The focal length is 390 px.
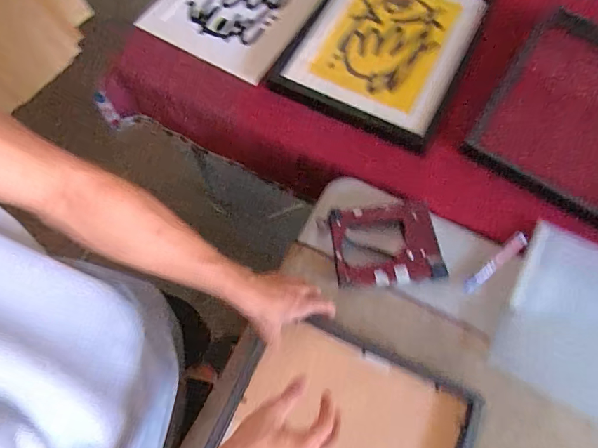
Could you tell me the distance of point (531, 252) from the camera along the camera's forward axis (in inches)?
24.27

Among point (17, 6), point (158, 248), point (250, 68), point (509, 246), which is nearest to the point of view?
point (158, 248)

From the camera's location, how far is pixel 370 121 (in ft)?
2.22

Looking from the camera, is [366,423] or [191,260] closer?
[191,260]

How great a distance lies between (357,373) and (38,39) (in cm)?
188.9

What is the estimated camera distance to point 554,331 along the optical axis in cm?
58.0

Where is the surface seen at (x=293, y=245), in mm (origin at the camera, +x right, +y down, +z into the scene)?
(-9, 33, 615)

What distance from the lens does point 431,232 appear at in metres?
0.61

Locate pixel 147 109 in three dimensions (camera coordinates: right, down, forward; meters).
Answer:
(-0.315, -0.238, 0.812)

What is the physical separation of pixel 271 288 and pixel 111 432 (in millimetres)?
220

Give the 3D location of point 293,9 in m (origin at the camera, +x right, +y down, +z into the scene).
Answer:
(-0.012, -0.438, 0.797)

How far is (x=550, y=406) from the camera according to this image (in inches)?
21.41

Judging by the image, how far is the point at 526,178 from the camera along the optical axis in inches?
25.78

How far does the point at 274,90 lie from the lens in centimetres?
73.0

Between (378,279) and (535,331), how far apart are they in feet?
0.78

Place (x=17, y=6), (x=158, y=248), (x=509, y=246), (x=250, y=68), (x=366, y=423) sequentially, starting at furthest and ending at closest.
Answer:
(x=17, y=6), (x=250, y=68), (x=509, y=246), (x=366, y=423), (x=158, y=248)

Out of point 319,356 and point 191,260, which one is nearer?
point 191,260

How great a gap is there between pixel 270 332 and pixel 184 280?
0.13m

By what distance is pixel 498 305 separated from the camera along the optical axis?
1.949 ft

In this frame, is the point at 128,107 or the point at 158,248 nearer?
the point at 158,248

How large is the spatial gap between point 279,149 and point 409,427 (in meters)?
0.52

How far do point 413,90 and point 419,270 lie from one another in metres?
0.31

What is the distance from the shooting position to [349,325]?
582 mm
